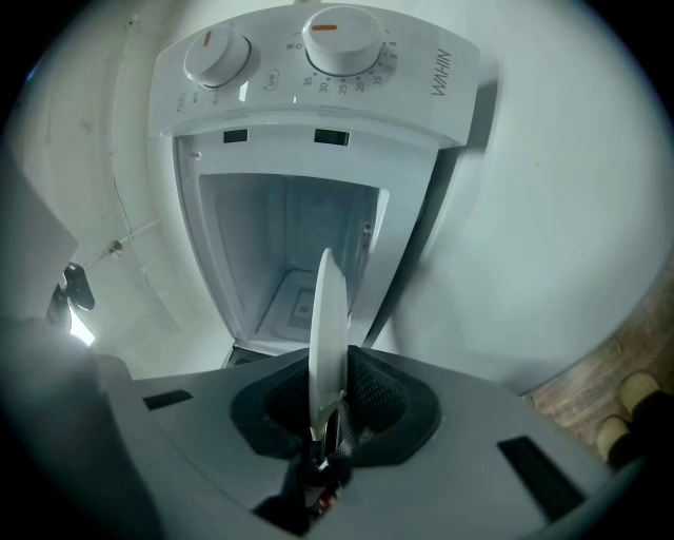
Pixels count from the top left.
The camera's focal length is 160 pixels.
| nearer the camera, the point at (302, 135) or the point at (242, 206) | point at (302, 135) |
| viewer distance to the point at (437, 272) (inches) | 4.7 |
| depth reading for the point at (295, 165) (inches) | 4.4 |
| depth at the point at (348, 244) (inches) | 16.2 |
| the point at (432, 148) range from camera (inches) | 3.6 |
| distance from camera to the point at (350, 150) (inches) | 4.0 |
